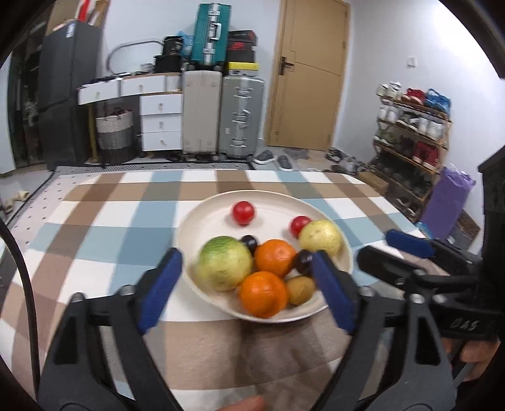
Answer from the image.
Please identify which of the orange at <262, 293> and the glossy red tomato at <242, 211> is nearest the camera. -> orange
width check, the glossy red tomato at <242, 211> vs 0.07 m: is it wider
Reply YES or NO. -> NO
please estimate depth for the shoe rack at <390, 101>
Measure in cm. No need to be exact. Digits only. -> 127
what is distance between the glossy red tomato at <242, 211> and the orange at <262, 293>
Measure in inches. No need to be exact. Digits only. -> 5
